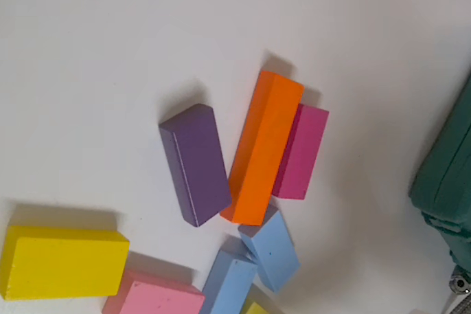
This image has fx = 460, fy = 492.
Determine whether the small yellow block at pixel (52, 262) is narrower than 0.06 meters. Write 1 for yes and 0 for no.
1
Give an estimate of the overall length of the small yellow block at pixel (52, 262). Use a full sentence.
At full length, the small yellow block at pixel (52, 262) measures close to 0.061 meters.
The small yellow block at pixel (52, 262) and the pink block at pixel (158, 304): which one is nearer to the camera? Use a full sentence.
The nearer to the camera, of the small yellow block at pixel (52, 262) and the pink block at pixel (158, 304), is the small yellow block.
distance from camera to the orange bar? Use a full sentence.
In this image, the depth of the orange bar is roughly 0.276 meters.
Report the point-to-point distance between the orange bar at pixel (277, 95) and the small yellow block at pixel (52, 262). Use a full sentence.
distance from the orange bar at pixel (277, 95) to the small yellow block at pixel (52, 262) is roughly 0.155 meters
